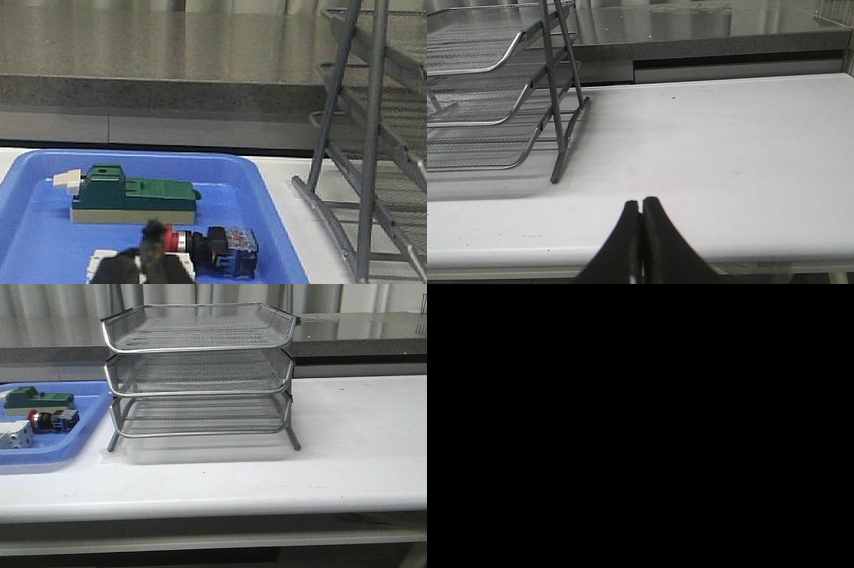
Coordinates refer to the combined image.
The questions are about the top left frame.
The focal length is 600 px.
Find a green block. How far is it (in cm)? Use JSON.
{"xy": [126, 195], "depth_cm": 54.4}
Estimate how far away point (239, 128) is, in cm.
71.8
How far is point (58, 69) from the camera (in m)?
0.73
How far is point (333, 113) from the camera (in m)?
0.56
